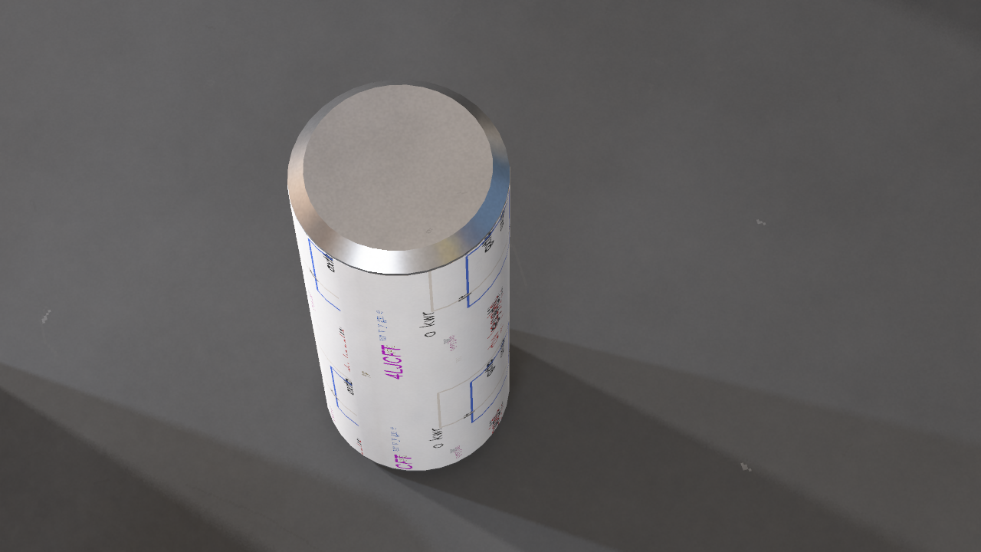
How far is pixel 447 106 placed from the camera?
1.728ft

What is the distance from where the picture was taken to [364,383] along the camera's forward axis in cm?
57.5

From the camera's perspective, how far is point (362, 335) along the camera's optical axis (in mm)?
547

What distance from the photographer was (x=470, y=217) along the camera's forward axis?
513 millimetres

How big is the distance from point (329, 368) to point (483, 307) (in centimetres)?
5.8

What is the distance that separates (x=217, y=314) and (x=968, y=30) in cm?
25.2

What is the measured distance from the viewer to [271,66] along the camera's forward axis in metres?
0.689

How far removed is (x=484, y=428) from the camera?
618 mm

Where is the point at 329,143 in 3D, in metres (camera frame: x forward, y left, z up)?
(0.522, 0.038, 0.031)

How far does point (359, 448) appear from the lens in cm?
62.3

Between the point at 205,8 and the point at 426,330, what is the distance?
201 millimetres

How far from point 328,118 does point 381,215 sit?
0.029m

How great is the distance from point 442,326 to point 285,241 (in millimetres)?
132

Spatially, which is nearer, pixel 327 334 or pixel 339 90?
pixel 327 334

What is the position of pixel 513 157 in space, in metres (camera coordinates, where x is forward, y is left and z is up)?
(0.674, -0.007, 0.036)

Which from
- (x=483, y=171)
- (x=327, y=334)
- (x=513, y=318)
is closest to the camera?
(x=483, y=171)

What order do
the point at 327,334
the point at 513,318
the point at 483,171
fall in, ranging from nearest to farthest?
the point at 483,171
the point at 327,334
the point at 513,318

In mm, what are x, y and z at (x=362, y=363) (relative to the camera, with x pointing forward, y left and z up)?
(563, 33, -22)

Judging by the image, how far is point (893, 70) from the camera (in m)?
0.687

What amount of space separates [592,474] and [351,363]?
9.6 centimetres

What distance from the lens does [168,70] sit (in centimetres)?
68.9

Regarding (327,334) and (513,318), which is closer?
(327,334)
